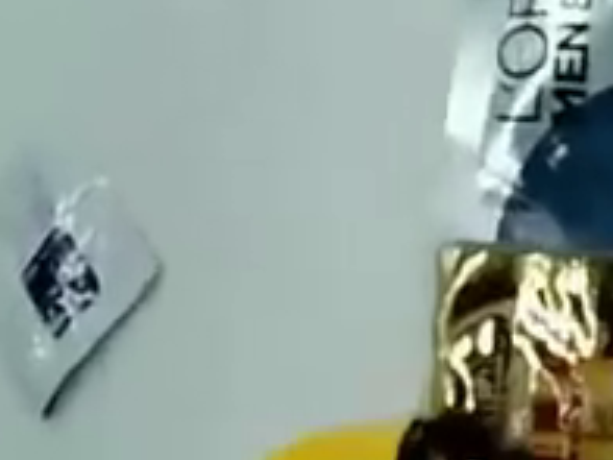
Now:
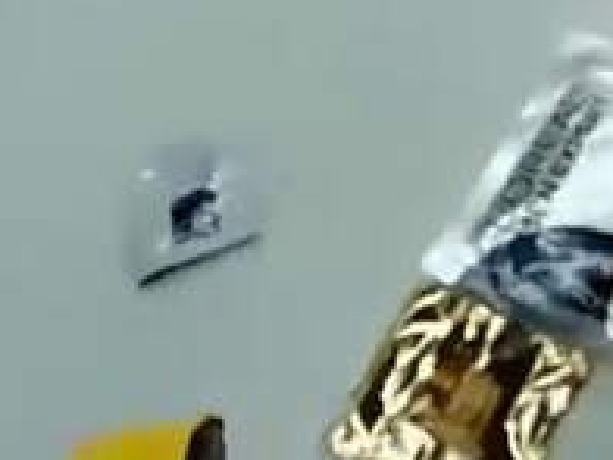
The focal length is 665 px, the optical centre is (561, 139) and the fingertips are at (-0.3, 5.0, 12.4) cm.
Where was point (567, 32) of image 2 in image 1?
out of view
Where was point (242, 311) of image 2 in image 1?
[181, 391]
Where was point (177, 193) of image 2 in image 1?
[25, 256]
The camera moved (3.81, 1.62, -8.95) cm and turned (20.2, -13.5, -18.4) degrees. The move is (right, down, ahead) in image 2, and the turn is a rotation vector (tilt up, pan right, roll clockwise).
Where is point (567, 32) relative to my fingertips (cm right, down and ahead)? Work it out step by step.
Match in image 1: out of view, so can't triangulate
Depth by eye ≈ 27.3 cm
Right of the camera = (x - centre x) × depth / focal length = (567 - 561) × 27.3 / 665 = 0.2 cm
Down from the camera = (y - centre y) × depth / focal length = (32 - 139) × 27.3 / 665 = -4.4 cm
Offset = (right, down, depth) - fingertips = (0.2, -4.4, 27.3) - (-0.3, 5.0, 12.4) = (0.5, -9.4, 14.9) cm
Would the fingertips close on that exact spot? no
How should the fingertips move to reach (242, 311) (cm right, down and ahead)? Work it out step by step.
Match in image 1: (181, 391)
Lens distortion: large, but it has little effect on this depth
Corrected for the turn = (181, 391) rotated by (-20.2, 13.5, 18.4) degrees = (222, 526)
Disparity in y = 526 - 311 = 215 px
Pixels from centre = 526 - 139 = 387 px
Depth = (focal length × move down - pixels from centre × move ahead) / disparity = (665 × 1.62 - 387 × (-8.95)) / 215 = (1077.3 - (-3463.65)) / 215 = 4540.95 / 215 = 21.1 cm
Right of the camera ≈ -11.3 cm
Down from the camera ≈ 6.1 cm
Offset = (right, down, depth) - fingertips = (-11.3, 6.1, 21.1) - (-0.3, 5.0, 12.4) = (-11.0, 1.1, 8.7) cm
Would the fingertips close on that exact spot? no
